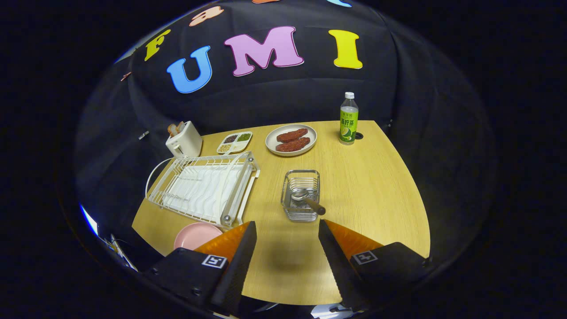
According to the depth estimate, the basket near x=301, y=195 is 34.5 centimeters from the camera.
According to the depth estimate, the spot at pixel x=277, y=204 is 36.5 centimeters from the camera.
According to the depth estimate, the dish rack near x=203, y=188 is 43.8 centimeters from the camera.
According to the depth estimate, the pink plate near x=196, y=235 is 30.3 centimeters from the camera.
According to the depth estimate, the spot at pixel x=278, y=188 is 40.5 centimeters from the camera.
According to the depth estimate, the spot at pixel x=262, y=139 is 62.4 centimeters from the camera.
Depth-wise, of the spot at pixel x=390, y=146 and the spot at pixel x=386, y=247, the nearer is the spot at pixel x=386, y=247.
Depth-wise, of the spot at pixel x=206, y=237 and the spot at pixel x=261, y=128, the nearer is the spot at pixel x=206, y=237.
